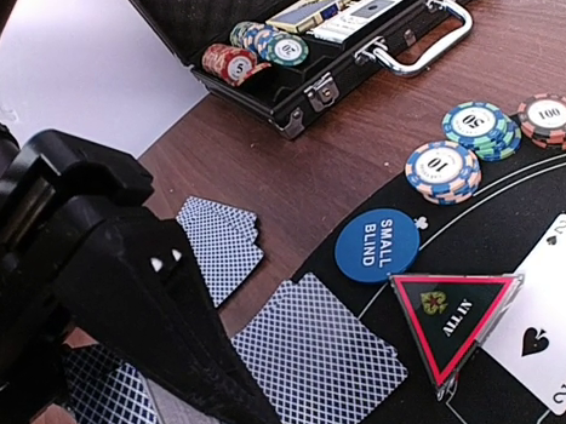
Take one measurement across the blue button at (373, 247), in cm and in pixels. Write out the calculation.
Actual span ≈ 4.9 cm
Opposite edges: (338, 266), (415, 225)
Span in the image = √((415 - 338)² + (266 - 225)²) = 87 px
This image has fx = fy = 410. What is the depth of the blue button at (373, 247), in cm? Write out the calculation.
Distance from the camera = focal length × actual span / span in the image = 410 × 4.9 / 87 = 23.1 cm
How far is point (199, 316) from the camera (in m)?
0.13
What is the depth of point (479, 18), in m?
0.29
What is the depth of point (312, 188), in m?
0.28
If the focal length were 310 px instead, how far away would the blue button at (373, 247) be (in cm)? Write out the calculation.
Distance from the camera = focal length × actual span / span in the image = 310 × 4.9 / 87 = 17.5 cm
